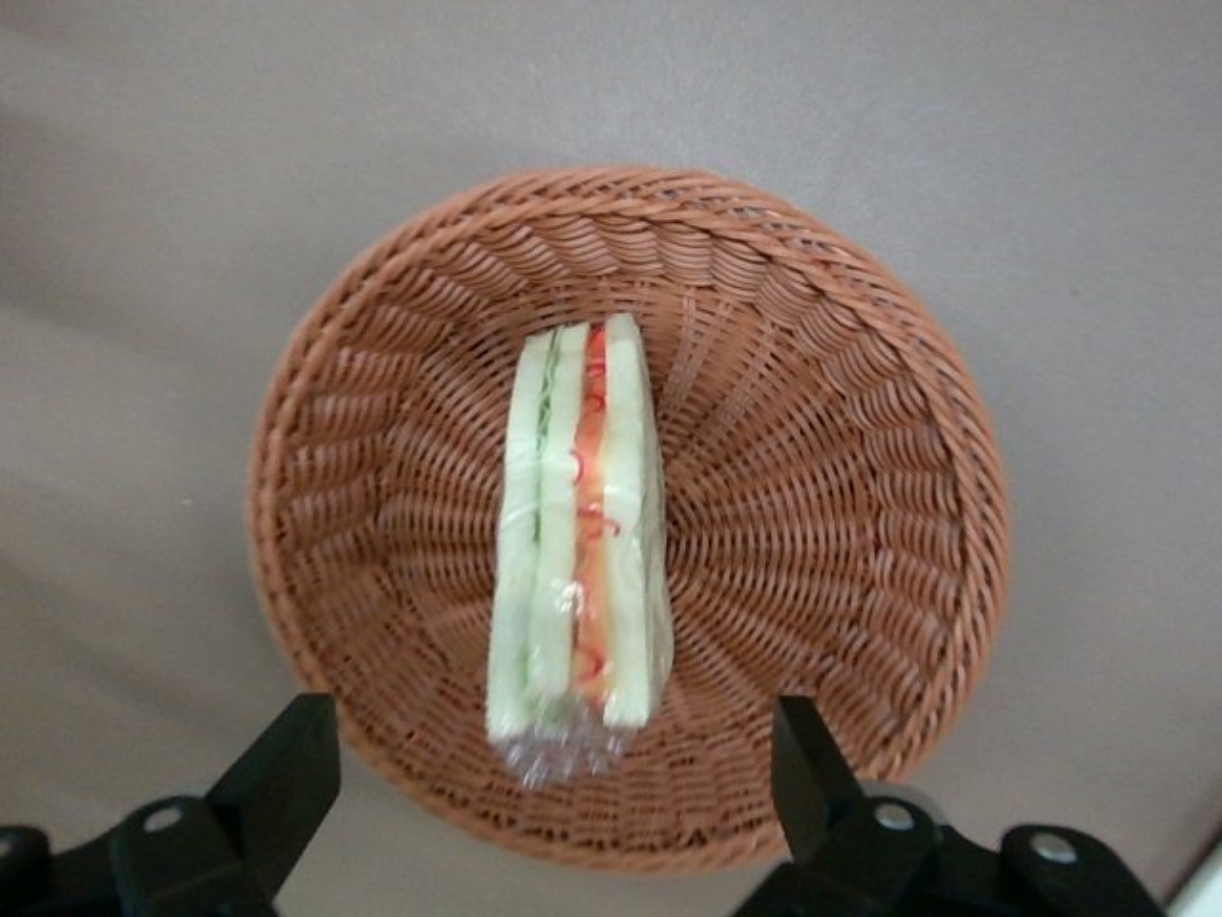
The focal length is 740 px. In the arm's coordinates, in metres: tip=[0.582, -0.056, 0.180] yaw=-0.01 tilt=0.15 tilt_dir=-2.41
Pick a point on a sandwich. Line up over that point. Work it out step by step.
Sandwich: pixel (577, 545)
Where the gripper would land: (599, 581)
Offset right in the image ≈ -0.007 m
Offset up in the image ≈ 0.010 m
Image right, in the arm's axes = (cos(yaw), sin(yaw)) = (cos(-0.01), sin(-0.01)) = (1.000, -0.010)
Image up, in the arm's axes = (-sin(yaw), cos(yaw)) = (0.010, 1.000)
Move = offset right * image right + offset up * image up = -0.007 * (1.000, -0.010) + 0.010 * (0.010, 1.000) = (-0.007, 0.010) m
New position = tip + move = (0.582, -0.056) + (-0.007, 0.010) = (0.575, -0.046) m
Length of the move = sqrt((-0.007)^2 + 0.010^2) = 0.012 m
Lined up before the move (within 0.02 m)? 0.012 < 0.02, so yes
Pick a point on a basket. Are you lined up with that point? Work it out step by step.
Basket: pixel (802, 518)
Where the gripper would land: (599, 581)
Offset right in the image ≈ 0.075 m
Offset up in the image ≈ -0.009 m, ignoring height (the point only appears above the landing spot because of the viewpoint)
Image right, in the arm's axes = (cos(yaw), sin(yaw)) = (cos(-0.01), sin(-0.01)) = (1.000, -0.010)
Image up, in the arm's axes = (-sin(yaw), cos(yaw)) = (0.010, 1.000)
Move = offset right * image right + offset up * image up = 0.075 * (1.000, -0.010) + (-0.009) * (0.010, 1.000) = (0.075, -0.010) m
New position = tip + move = (0.582, -0.056) + (0.075, -0.010) = (0.657, -0.066) m
Length of the move = sqrt(0.075^2 + (-0.010)^2) = 0.076 m
Lined up (within 0.02 m)? 0.076 >= 0.02, so no
